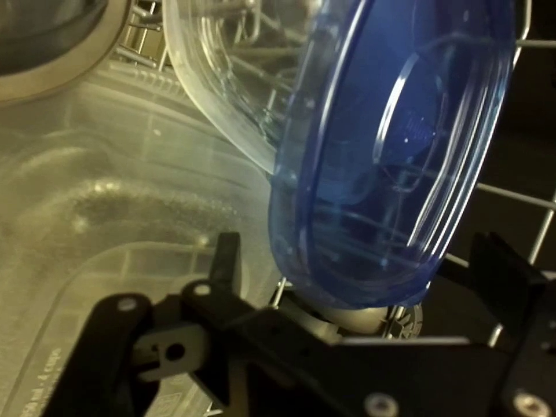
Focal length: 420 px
The image puts the point at column 61, row 317 at a depth of 14.8 centimetres.
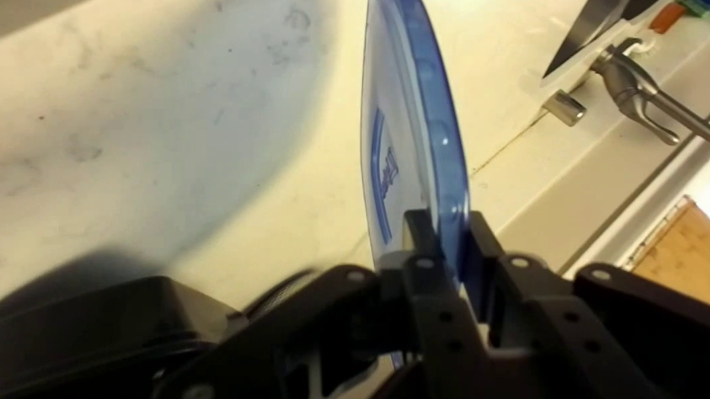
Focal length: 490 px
The image puts the point at column 320, row 77 at a depth of 31.3 centimetres.
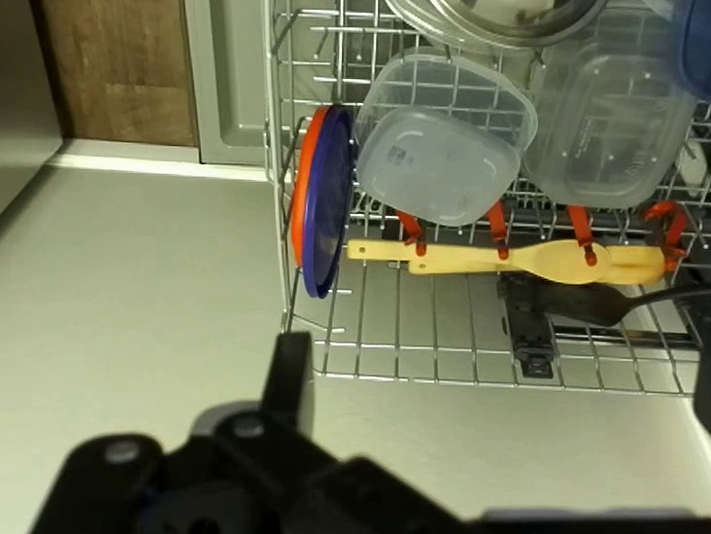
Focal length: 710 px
The image puts the point at column 544, row 238 at a depth of 77.5 centimetres.
